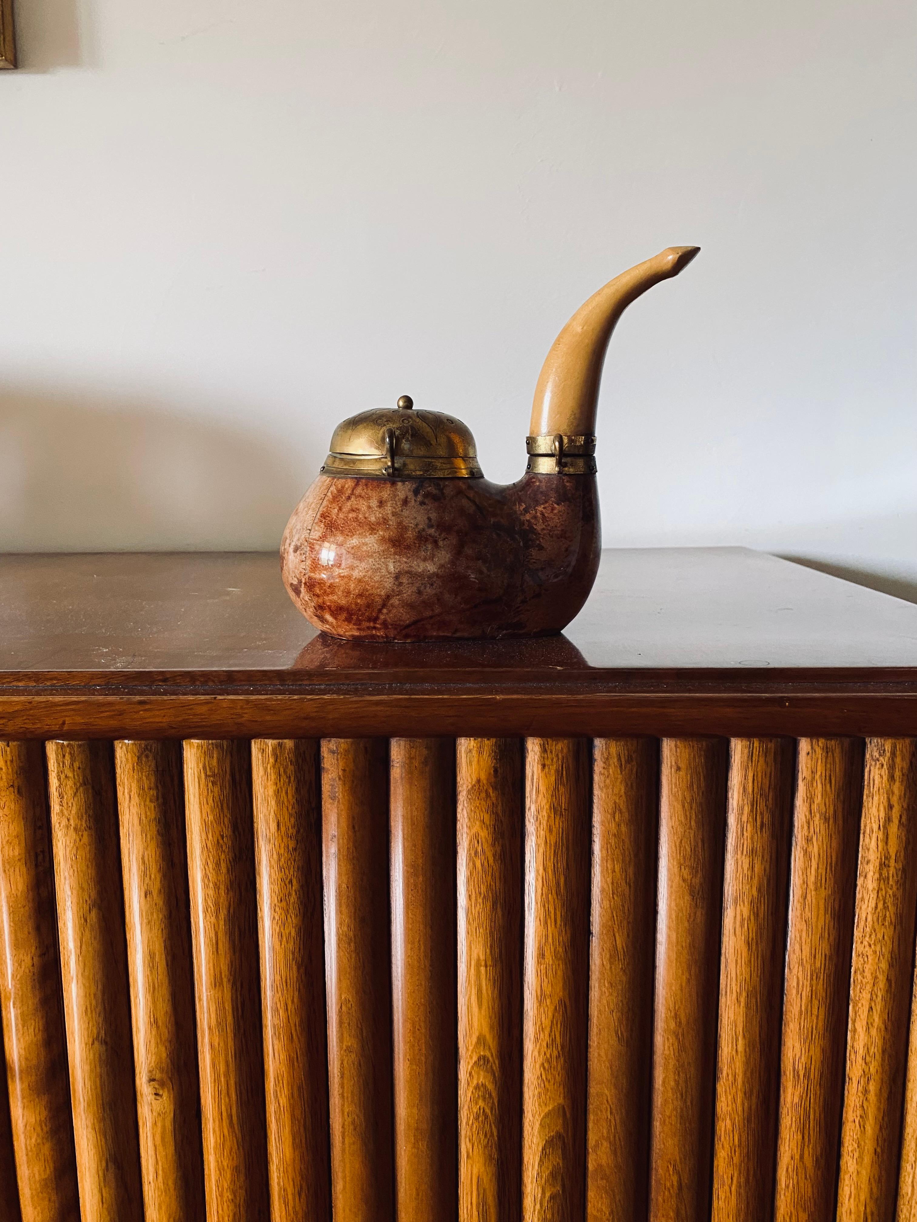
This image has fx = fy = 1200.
Question: How far away from the viewer does the brass collar band at x=401, y=467 sit (centimeters)? Leave out the unit.
Answer: 77.4

Question: Need the brass collar band at x=401, y=467's length. [centimeters] Leave out the unit.
Answer: 10.2

Question: I'd like the real length of the brass domed lid at x=402, y=445, please. [centimeters] Leave out the unit.
Answer: 9.4

Question: How far is the curved pipe stem at x=589, y=346 away from the brass domed lid at x=402, y=445 (centimeters)? Leave out the unit.
Answer: 14.5

